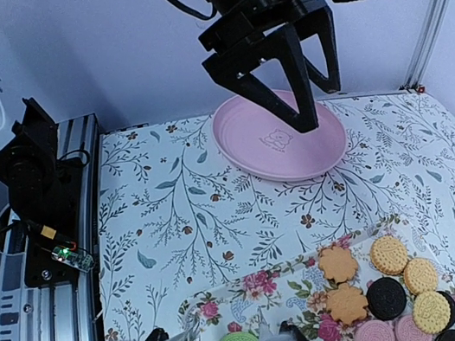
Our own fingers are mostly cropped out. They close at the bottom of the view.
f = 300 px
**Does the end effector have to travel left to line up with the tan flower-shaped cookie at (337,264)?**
nope

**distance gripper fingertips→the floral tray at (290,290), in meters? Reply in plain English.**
0.209 m away.

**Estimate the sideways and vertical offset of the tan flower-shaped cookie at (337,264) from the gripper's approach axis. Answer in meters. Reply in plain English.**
You'd move 0.122 m to the right and 0.106 m down.

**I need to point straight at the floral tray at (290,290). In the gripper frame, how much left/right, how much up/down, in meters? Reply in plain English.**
To center the floral tray at (290,290) on the tool axis, the gripper moves 0.070 m to the right and 0.127 m down.

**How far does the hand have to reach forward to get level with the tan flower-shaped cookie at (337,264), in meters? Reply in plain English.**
0.162 m or so.

